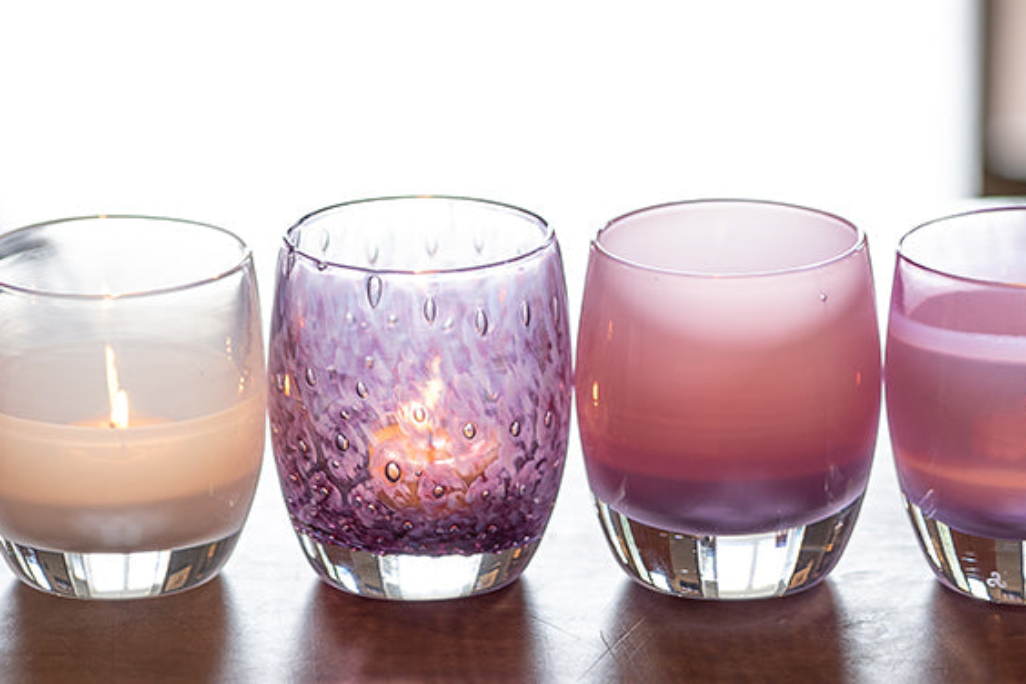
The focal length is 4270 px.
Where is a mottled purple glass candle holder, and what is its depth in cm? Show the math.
Position in the image: (421, 390)
Edges: (417, 597), (421, 197)
Apparent size = √((421 - 417)² + (597 - 197)²) = 400 px
Real size ≈ 9.3 cm
Distance = focal length × real size / apparent size = 4270 × 9.3 / 400 = 99.3 cm
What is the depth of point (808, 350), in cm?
98.5
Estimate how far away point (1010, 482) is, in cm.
99.0
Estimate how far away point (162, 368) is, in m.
0.983
